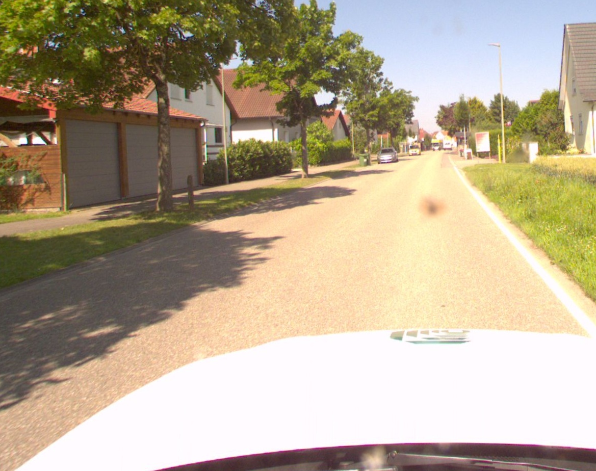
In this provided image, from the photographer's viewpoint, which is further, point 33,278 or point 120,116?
point 120,116

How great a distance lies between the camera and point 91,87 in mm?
15383

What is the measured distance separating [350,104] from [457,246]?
4397 cm

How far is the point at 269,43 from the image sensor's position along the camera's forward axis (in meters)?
12.6

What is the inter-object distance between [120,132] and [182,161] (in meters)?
4.43

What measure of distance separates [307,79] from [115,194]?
9771 mm

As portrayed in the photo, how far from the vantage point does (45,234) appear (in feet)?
38.9

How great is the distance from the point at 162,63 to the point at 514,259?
1053cm

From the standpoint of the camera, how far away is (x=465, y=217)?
9905 millimetres

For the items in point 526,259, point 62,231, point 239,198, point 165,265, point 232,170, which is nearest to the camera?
point 526,259

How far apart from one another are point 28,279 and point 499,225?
7.27 meters

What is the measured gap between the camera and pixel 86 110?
50.0ft

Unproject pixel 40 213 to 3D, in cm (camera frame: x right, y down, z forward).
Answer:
(-712, -81, 1677)

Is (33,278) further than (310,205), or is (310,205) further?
(310,205)

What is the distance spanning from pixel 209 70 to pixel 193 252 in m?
9.07

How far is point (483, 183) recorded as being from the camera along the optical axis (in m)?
16.2

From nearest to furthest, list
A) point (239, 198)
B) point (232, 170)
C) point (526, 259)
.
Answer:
1. point (526, 259)
2. point (239, 198)
3. point (232, 170)

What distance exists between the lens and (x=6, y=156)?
55.2 ft

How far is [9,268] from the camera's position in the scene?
857 cm

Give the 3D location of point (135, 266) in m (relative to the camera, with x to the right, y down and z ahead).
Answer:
(-2.16, 0.36, 8.00)

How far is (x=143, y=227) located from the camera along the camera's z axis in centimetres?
1185

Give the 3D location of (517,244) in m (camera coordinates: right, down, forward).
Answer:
(3.30, 0.20, 7.09)

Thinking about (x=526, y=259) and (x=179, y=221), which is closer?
(x=526, y=259)
